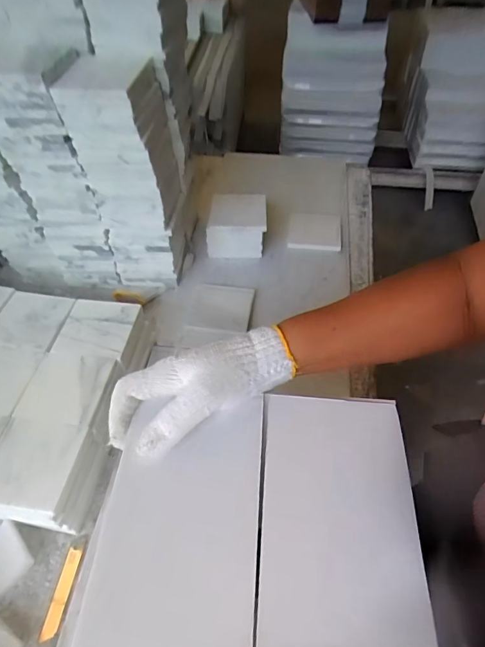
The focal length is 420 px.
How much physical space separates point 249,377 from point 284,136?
2.22 meters

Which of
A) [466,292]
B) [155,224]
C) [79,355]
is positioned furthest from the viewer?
[155,224]

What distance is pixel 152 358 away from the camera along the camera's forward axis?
2.157 feet

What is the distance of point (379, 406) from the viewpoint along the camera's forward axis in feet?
1.11

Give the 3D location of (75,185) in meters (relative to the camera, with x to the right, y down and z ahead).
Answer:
(-0.236, -0.194, 0.605)

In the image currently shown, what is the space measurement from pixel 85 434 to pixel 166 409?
8.96 inches

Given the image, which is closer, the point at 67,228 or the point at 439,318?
the point at 439,318

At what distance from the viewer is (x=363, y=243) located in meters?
0.83

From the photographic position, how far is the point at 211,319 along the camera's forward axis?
674 millimetres

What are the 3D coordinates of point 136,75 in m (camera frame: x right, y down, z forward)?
(-0.139, -0.323, 0.566)

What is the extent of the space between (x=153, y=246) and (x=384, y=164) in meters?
2.11

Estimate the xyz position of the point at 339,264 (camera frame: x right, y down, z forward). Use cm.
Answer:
(17.9, -10.7, 78.1)

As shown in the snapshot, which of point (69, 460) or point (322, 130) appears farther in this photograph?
point (322, 130)

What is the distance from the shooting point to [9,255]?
29.59 inches

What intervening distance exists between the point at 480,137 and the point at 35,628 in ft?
8.00

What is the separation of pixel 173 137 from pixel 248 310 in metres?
0.28

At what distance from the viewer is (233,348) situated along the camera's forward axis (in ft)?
1.09

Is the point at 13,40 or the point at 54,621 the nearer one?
the point at 54,621

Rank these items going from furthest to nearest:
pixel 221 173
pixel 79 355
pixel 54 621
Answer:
pixel 221 173
pixel 79 355
pixel 54 621

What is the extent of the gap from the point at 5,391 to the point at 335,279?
0.53 m

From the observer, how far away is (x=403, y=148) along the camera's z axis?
96.73 inches

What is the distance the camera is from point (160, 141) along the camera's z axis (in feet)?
2.10

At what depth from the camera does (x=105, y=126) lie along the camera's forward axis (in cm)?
53.3
